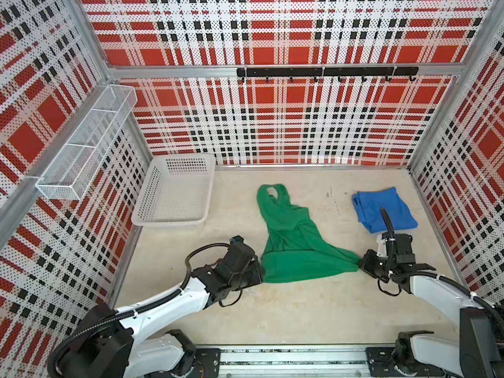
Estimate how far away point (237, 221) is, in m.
1.057
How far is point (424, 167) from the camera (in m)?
1.200
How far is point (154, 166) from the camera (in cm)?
112.2
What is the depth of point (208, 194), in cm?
101.0
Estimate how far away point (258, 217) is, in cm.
106.9
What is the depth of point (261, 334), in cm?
80.6
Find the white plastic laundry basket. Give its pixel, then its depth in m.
(176, 190), 1.152 m
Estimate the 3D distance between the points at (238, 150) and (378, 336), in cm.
88.4
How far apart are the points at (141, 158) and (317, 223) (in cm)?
79.7
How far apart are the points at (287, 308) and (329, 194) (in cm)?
49.2
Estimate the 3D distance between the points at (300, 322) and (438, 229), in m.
0.677
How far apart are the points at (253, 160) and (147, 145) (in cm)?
46.2
